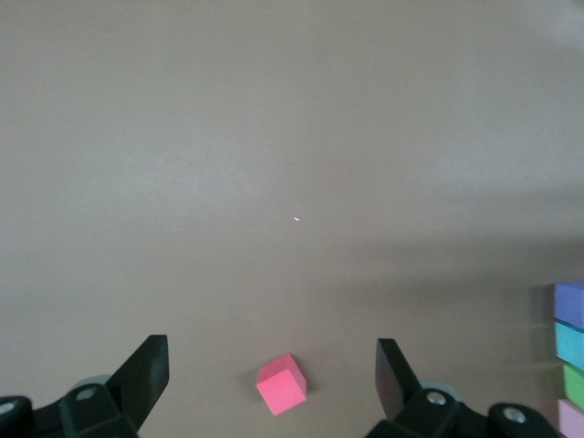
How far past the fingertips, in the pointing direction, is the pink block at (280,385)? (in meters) 0.382m
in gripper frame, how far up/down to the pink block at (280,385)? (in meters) 0.233m down
